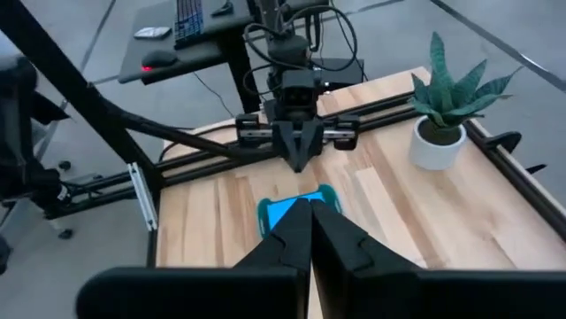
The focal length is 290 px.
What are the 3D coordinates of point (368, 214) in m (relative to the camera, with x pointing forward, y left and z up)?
(0.572, -0.169, -0.106)

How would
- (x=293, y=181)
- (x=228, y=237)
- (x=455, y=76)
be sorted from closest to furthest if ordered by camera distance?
(x=228, y=237) → (x=293, y=181) → (x=455, y=76)

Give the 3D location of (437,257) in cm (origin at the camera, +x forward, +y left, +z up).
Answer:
(50.0, -27.0, -16.8)

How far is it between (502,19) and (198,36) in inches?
108.24

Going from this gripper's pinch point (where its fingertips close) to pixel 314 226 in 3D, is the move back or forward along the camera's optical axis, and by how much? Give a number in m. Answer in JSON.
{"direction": "back", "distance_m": 0.024}

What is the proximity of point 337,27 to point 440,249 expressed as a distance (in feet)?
8.995

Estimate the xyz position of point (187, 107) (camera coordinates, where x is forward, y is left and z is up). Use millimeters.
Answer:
(2262, 749, 421)

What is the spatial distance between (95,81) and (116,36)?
954mm

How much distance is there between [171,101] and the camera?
2353 mm

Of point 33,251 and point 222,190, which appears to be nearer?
point 222,190

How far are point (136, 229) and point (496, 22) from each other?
10.566 ft

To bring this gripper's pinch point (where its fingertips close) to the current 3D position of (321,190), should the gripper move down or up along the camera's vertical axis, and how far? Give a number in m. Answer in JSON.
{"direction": "down", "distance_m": 0.039}

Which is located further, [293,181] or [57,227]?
[57,227]

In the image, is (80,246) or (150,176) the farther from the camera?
(80,246)

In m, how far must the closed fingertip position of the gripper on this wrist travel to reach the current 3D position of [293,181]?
0.546

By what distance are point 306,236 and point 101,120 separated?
1.883ft

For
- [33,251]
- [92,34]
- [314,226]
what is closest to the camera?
[314,226]

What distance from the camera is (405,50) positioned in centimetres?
240.5

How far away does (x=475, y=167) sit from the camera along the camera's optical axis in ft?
1.961

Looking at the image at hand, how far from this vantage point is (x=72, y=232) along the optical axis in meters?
1.736

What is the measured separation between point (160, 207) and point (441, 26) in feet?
9.357

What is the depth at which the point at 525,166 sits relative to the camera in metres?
1.557

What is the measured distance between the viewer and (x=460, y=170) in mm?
599

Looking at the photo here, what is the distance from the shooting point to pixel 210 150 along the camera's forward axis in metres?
0.649

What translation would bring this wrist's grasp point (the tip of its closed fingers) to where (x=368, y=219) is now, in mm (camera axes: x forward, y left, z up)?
(458, -157, -95)

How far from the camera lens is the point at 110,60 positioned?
3.077m

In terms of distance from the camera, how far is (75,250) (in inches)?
65.20
